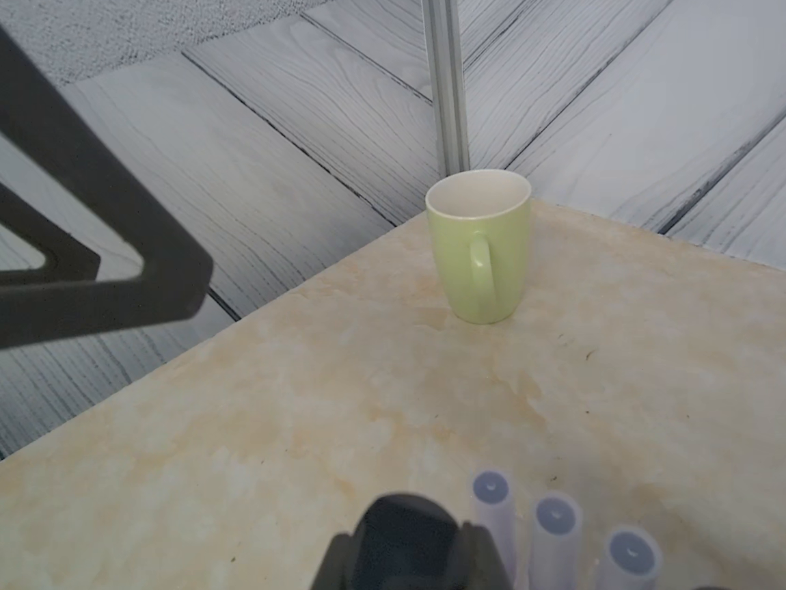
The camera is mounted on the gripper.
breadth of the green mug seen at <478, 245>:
70 millimetres
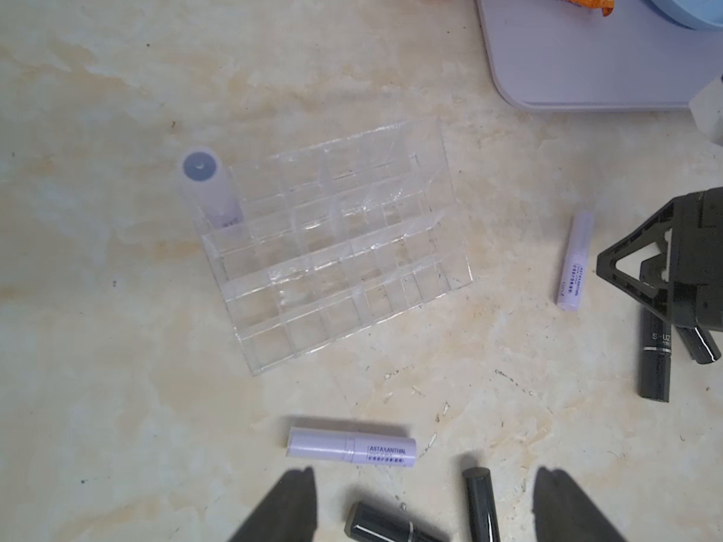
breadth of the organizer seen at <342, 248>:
124 millimetres
